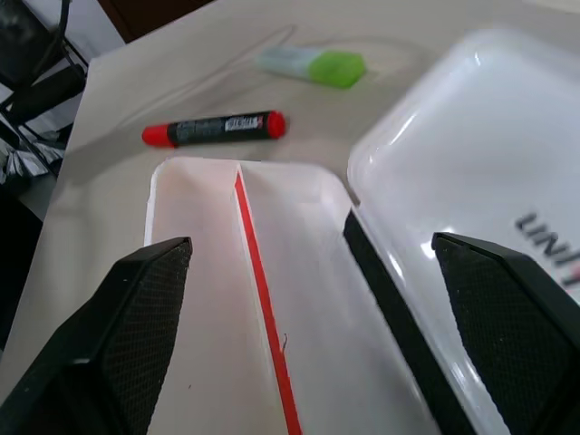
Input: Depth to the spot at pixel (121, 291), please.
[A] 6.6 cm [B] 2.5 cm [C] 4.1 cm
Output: [A] 6.6 cm
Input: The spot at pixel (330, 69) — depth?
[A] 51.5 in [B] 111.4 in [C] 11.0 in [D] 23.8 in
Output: [C] 11.0 in
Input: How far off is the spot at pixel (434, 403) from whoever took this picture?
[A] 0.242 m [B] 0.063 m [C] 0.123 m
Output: [C] 0.123 m
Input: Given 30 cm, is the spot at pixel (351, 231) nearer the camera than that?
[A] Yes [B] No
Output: [A] Yes
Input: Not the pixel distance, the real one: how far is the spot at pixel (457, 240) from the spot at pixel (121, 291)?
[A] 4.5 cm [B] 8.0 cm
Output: [B] 8.0 cm
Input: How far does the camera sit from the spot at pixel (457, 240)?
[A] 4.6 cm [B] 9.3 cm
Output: [B] 9.3 cm
